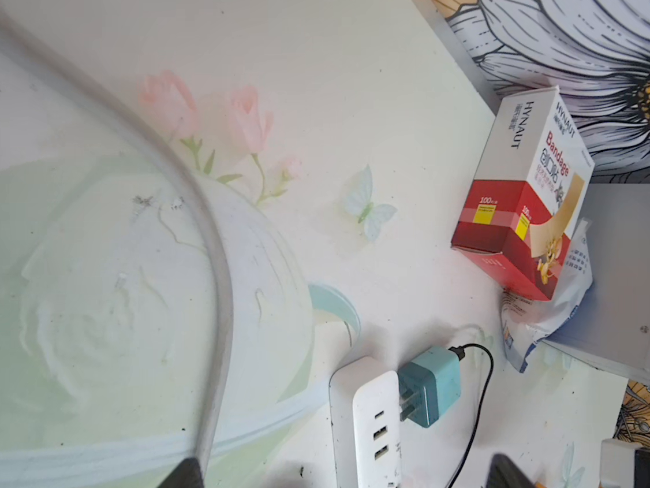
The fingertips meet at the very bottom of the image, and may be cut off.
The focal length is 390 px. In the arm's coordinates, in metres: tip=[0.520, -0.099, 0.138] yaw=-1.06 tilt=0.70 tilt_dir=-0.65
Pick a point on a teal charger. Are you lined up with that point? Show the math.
Teal charger: pixel (428, 374)
Spot straight below the gripper: (192, 325)
Error right in the picture: about 0.155 m
Error up in the picture: about -0.066 m
Picture right, in the arm's axes = (cos(yaw), sin(yaw)) = (cos(-1.06), sin(-1.06)) = (0.489, -0.872)
Picture up, in the arm's axes = (-sin(yaw), cos(yaw)) = (0.872, 0.489)
Move = error right * picture right + error up * picture up = 0.155 * (0.489, -0.872) + (-0.066) * (0.872, 0.489) = (0.018, -0.167) m
New position = tip + move = (0.520, -0.099) + (0.018, -0.167) = (0.538, -0.266) m
Distance to move = sqrt(0.018^2 + (-0.167)^2) = 0.168 m
Lined up (within 0.02 m)? 0.168 >= 0.02, so no
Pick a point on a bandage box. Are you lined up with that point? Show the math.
Bandage box: pixel (516, 224)
Spot straight below the gripper: (192, 325)
Error right in the picture: about 0.225 m
Error up in the picture: about 0.033 m
Picture right, in the arm's axes = (cos(yaw), sin(yaw)) = (cos(-1.06), sin(-1.06)) = (0.489, -0.872)
Picture up, in the arm's axes = (-sin(yaw), cos(yaw)) = (0.872, 0.489)
Move = error right * picture right + error up * picture up = 0.225 * (0.489, -0.872) + 0.033 * (0.872, 0.489) = (0.139, -0.180) m
New position = tip + move = (0.520, -0.099) + (0.139, -0.180) = (0.659, -0.279) m
Distance to move = sqrt(0.139^2 + (-0.180)^2) = 0.227 m
Lined up (within 0.02 m)? 0.227 >= 0.02, so no
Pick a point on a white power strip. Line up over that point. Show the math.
White power strip: pixel (362, 386)
Spot straight below the gripper: (192, 325)
Error right in the picture: about 0.091 m
Error up in the picture: about -0.052 m
Picture right, in the arm's axes = (cos(yaw), sin(yaw)) = (cos(-1.06), sin(-1.06)) = (0.489, -0.872)
Picture up, in the arm's axes = (-sin(yaw), cos(yaw)) = (0.872, 0.489)
Move = error right * picture right + error up * picture up = 0.091 * (0.489, -0.872) + (-0.052) * (0.872, 0.489) = (-0.001, -0.105) m
New position = tip + move = (0.520, -0.099) + (-0.001, -0.105) = (0.519, -0.204) m
Distance to move = sqrt((-0.001)^2 + (-0.105)^2) = 0.105 m
Lined up before the move (within 0.02 m)? 0.105 >= 0.02, so no
